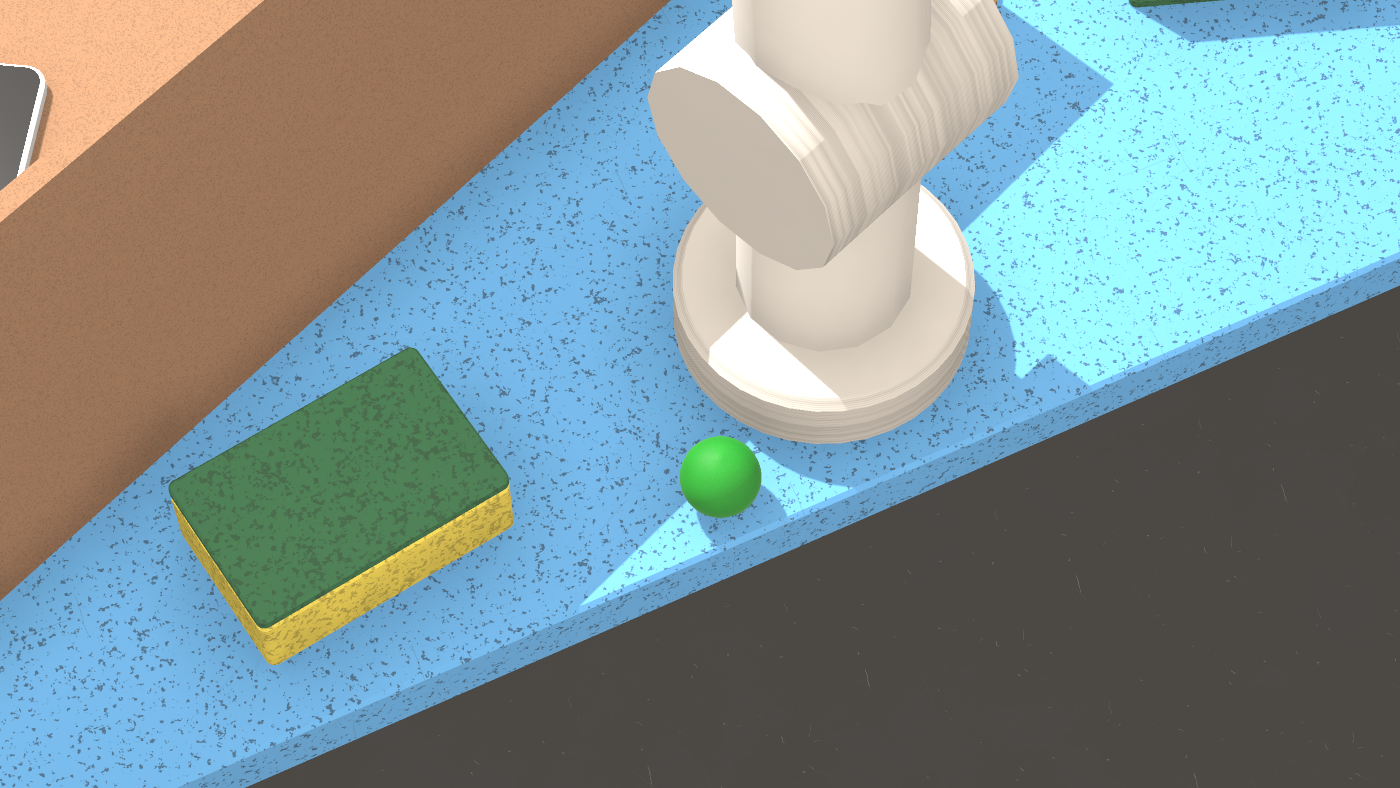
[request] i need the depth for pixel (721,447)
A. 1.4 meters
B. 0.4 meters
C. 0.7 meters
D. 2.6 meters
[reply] A
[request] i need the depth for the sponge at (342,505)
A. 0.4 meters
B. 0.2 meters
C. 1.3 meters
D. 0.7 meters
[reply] C
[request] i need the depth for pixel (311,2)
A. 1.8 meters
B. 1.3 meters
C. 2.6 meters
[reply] B
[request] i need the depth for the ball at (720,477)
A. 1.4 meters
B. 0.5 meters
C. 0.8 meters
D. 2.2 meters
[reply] A
